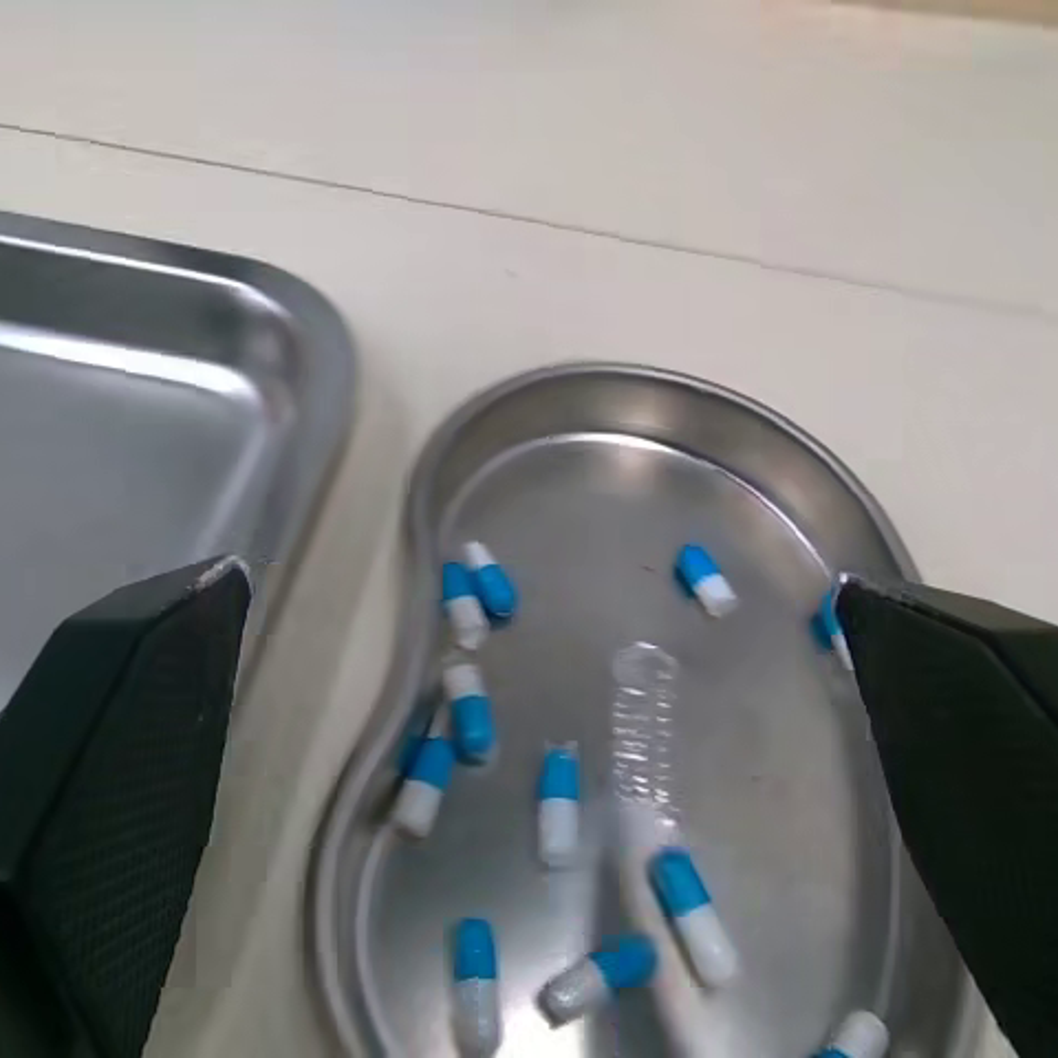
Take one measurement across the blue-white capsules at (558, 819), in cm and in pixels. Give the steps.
Real span ≈ 2.3 cm
Edges: (558, 748), (558, 867)
Span in pixels = 867 − 748 = 119 px
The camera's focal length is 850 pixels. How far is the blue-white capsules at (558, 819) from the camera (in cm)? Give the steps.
Depth = focal length × real span / span in pixels = 850 × 2.3 / 119 = 16.4 cm
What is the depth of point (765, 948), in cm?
16.0
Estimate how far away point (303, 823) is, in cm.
15.9
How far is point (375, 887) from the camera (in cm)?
15.3
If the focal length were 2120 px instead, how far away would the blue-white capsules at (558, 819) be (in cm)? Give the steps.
Depth = focal length × real span / span in pixels = 2120 × 2.3 / 119 = 41.0 cm
